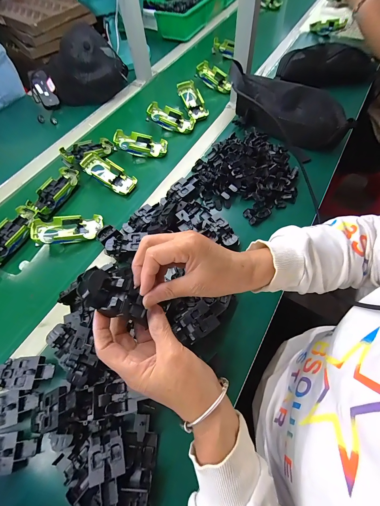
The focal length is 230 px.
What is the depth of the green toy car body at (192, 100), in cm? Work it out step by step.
Edge pixels: (183, 81), (202, 119)
Physical span: about 12.5 cm
Apparent span = sqrt((202 - 183)^2 + (119 - 81)^2) = 42 px
Depth = focal length * physical span / apparent span = 230 * 12.5 / 42 = 68.5 cm
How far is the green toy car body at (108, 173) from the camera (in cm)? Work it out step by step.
Edge pixels: (83, 156), (133, 189)
Physical span: about 14.2 cm
Apparent span = sqrt((133 - 83)^2 + (189 - 156)^2) = 60 px
Depth = focal length * physical span / apparent span = 230 * 14.2 / 60 = 54.4 cm
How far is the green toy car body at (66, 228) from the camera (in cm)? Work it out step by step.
Edge pixels: (30, 231), (103, 226)
Physical span: about 15.3 cm
Apparent span = sqrt((103 - 30)^2 + (231 - 226)^2) = 73 px
Depth = focal length * physical span / apparent span = 230 * 15.3 / 73 = 48.2 cm
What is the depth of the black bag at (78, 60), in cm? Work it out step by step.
Edge pixels: (45, 108), (109, 44)
Physical span: about 27.2 cm
Apparent span = sqrt((109 - 45)^2 + (108 - 44)^2) = 91 px
Depth = focal length * physical span / apparent span = 230 * 27.2 / 91 = 68.7 cm
